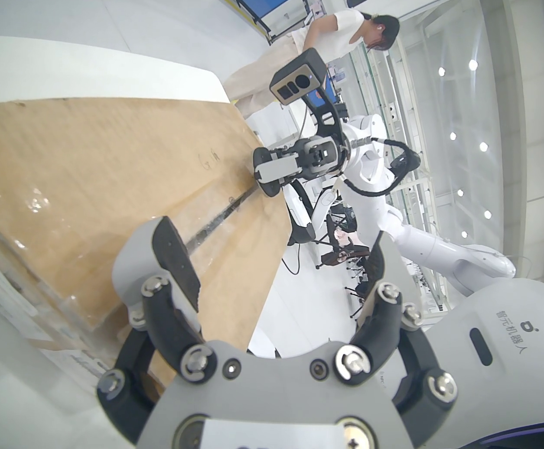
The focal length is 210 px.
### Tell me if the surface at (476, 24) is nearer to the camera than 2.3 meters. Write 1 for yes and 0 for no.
0

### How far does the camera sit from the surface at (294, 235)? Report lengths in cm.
213.9 centimeters.

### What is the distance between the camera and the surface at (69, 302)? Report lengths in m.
0.094 meters.

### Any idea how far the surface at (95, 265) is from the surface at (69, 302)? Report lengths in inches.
0.8 inches.

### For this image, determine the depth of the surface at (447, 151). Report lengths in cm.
535.2 centimeters.

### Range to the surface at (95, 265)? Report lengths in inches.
4.3 inches.

